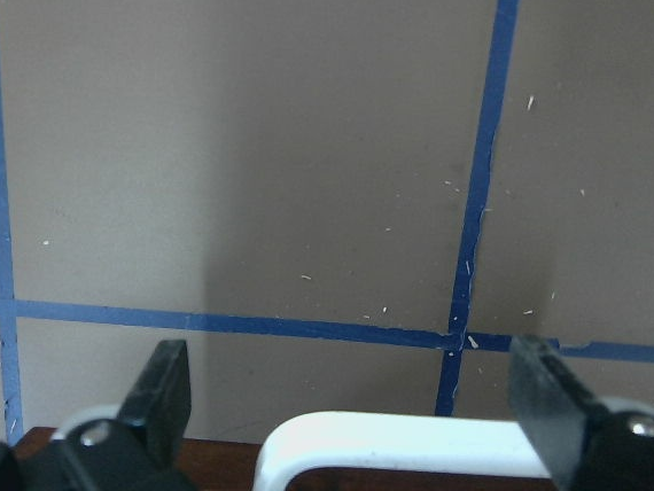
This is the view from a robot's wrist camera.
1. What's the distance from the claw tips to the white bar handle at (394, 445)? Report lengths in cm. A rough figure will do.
The fingertips are 3 cm from the white bar handle at (394, 445).
